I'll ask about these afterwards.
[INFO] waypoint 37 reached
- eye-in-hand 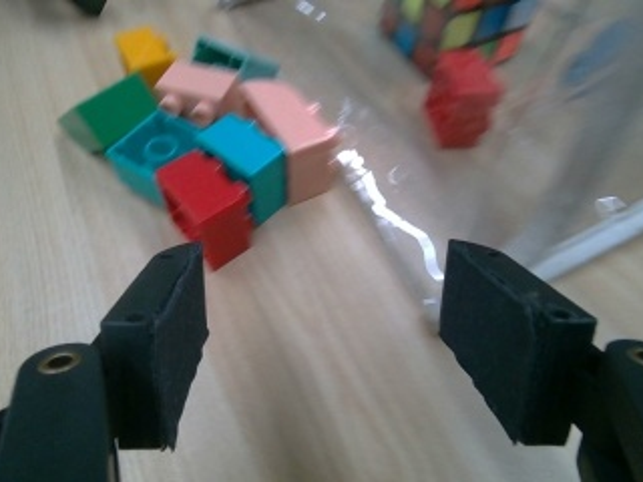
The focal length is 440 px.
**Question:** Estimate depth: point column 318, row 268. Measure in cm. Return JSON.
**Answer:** {"estimate_cm": 17.3}

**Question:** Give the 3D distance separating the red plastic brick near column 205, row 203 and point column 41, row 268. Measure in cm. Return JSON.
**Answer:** {"estimate_cm": 7.8}

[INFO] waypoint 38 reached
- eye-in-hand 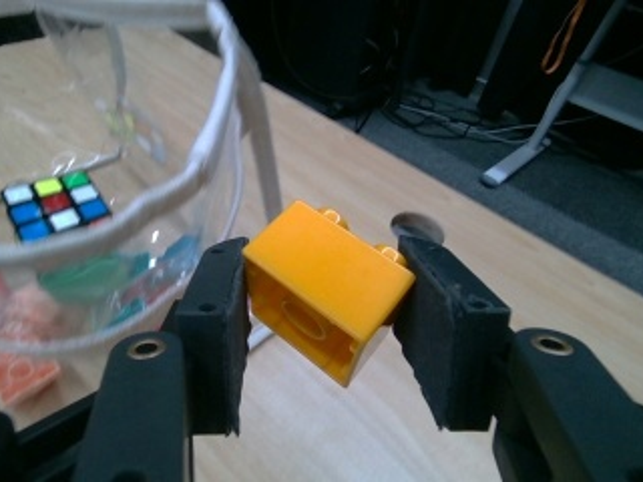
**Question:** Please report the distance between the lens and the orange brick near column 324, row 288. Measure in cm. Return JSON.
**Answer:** {"estimate_cm": 8.3}

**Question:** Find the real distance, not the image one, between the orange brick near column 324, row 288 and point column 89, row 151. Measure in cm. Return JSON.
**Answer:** {"estimate_cm": 40.1}

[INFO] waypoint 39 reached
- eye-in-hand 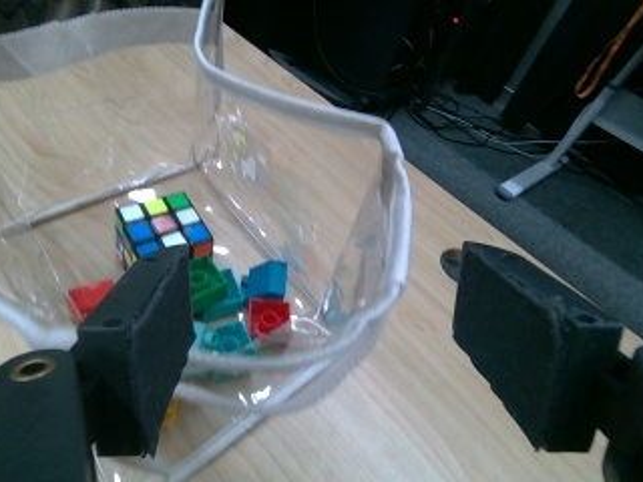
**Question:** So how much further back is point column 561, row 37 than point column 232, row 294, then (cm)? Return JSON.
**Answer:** {"estimate_cm": 140.3}

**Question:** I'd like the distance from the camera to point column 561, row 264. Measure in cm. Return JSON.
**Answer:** {"estimate_cm": 150.6}

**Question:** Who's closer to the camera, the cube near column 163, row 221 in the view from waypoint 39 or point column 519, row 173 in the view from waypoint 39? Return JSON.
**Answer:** {"estimate": "cube near column 163, row 221 in the view from waypoint 39"}

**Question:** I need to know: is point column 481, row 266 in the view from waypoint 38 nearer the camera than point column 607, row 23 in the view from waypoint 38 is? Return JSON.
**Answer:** {"estimate": true}

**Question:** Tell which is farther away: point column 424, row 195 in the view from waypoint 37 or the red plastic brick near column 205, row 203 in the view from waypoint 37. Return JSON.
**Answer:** {"estimate": "point column 424, row 195 in the view from waypoint 37"}

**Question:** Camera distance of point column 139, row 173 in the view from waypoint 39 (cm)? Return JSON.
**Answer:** {"estimate_cm": 41.7}

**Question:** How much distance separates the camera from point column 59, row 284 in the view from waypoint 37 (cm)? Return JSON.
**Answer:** {"estimate_cm": 16.3}

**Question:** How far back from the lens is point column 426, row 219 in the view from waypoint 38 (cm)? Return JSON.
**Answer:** {"estimate_cm": 41.9}

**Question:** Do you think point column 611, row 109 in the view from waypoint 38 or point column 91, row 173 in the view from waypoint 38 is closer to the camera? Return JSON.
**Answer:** {"estimate": "point column 91, row 173 in the view from waypoint 38"}

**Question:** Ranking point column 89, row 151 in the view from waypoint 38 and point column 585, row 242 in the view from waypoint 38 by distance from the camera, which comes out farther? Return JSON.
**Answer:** {"estimate": "point column 585, row 242 in the view from waypoint 38"}

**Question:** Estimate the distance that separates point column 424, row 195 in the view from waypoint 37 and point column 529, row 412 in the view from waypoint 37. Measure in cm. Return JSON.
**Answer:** {"estimate_cm": 13.1}

